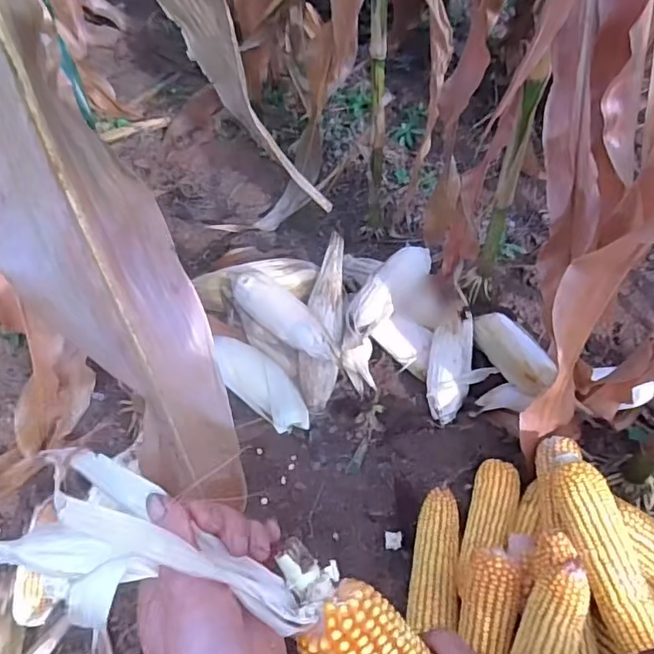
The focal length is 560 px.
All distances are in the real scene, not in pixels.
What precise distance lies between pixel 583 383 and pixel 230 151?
1.09m

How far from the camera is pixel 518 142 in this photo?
30.18 inches

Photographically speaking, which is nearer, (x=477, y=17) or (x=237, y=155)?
(x=477, y=17)

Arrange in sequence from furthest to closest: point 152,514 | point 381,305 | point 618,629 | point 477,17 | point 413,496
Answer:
point 381,305 → point 413,496 → point 477,17 → point 618,629 → point 152,514

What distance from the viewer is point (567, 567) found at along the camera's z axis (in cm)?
60.5

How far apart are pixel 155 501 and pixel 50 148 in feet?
0.71

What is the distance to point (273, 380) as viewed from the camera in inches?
35.75

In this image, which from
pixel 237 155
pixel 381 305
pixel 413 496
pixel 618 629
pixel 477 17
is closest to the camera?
pixel 618 629

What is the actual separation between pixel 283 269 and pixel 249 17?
2.274 feet

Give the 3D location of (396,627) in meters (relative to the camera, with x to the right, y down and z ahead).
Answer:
(0.040, 0.175, 0.328)

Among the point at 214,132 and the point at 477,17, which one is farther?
the point at 214,132

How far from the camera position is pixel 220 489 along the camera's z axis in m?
0.43

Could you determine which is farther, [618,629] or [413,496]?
[413,496]

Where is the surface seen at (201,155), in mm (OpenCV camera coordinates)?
(-334, -459, 1505)

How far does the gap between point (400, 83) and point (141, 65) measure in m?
0.88

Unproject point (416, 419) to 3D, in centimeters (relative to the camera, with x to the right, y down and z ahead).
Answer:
(14.7, 15.2, 93.0)

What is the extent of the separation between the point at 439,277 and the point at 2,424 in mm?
853

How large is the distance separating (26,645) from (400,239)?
995 millimetres

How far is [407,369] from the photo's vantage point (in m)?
0.98

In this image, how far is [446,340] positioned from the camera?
942mm

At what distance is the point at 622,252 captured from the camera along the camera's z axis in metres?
0.55

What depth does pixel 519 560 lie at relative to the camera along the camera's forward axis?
2.297 feet

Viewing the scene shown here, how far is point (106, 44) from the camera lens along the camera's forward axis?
2050mm
